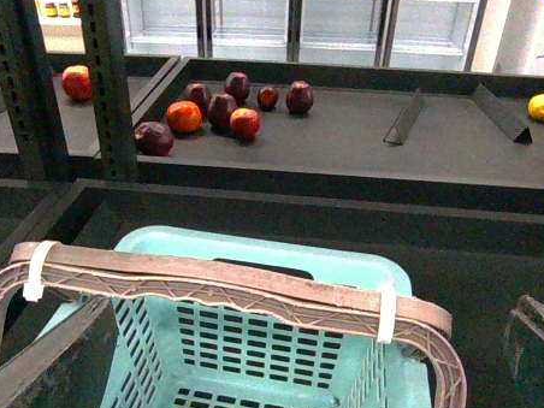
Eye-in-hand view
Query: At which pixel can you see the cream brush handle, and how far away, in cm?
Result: no cream brush handle visible
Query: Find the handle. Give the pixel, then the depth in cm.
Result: (230,282), 27.2 cm
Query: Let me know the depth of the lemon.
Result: 129.9 cm
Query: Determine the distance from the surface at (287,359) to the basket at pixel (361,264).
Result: 14.3 cm
